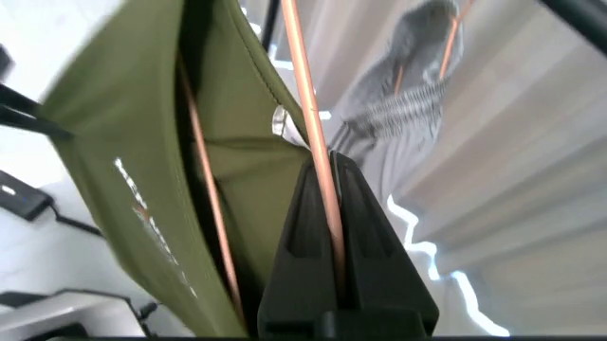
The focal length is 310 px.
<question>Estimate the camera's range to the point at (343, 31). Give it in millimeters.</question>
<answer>Approx. 1272 mm</answer>
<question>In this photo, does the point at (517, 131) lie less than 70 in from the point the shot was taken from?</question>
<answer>Yes</answer>
